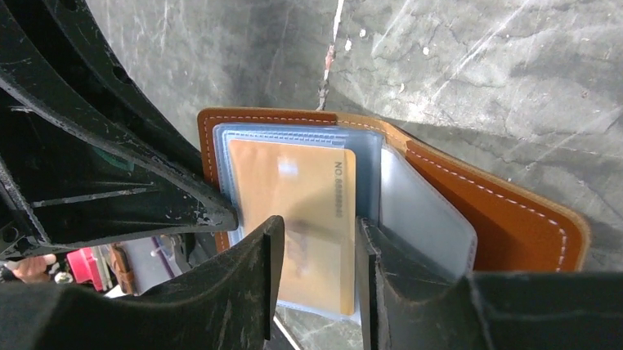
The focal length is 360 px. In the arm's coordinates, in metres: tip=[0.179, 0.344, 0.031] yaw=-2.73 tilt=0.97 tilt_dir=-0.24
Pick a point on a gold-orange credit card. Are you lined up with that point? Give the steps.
Gold-orange credit card: at (293, 178)
Where the gripper would land if lowered vertically: (319, 225)
Gap right in the image ≈ -0.008 m
Gap up in the image ≈ 0.021 m
Image right, in the arm's axes = (cos(yaw), sin(yaw)) = (cos(-2.73), sin(-2.73)) = (-0.916, -0.400)
Image up, in the arm's axes = (-sin(yaw), cos(yaw)) = (0.400, -0.916)
Move = gap right × image right + gap up × image up = -0.008 × (-0.916, -0.400) + 0.021 × (0.400, -0.916) = (0.016, -0.016) m
Target = tip + move = (0.179, 0.344) + (0.016, -0.016) = (0.195, 0.328) m
Distance to move = √(0.016² + (-0.016)²) = 0.023 m
Lined up (within 0.02 m)? 0.023 ≥ 0.02, so no
